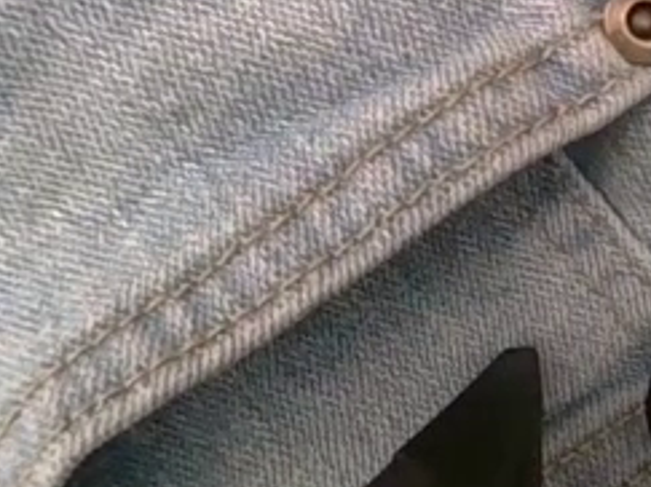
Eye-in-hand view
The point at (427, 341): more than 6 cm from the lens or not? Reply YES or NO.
YES.

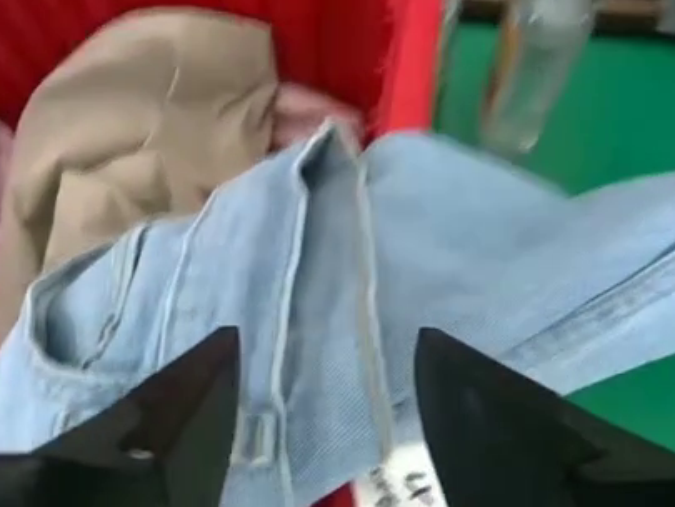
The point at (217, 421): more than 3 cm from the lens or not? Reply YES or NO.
YES.

